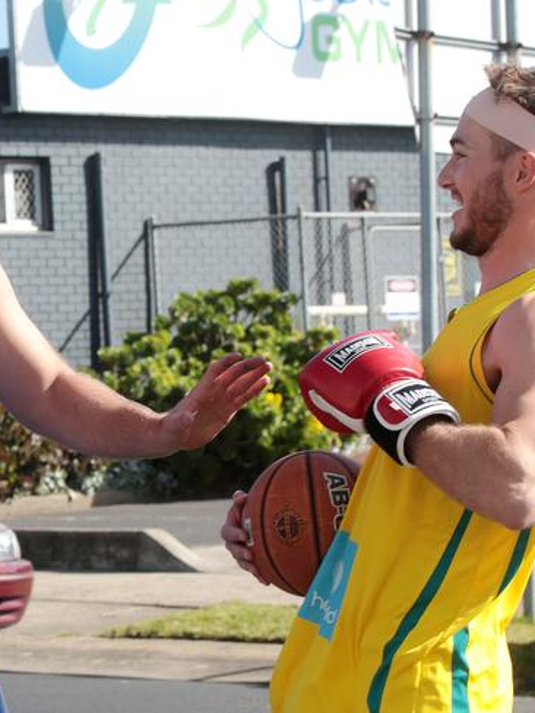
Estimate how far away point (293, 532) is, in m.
4.309
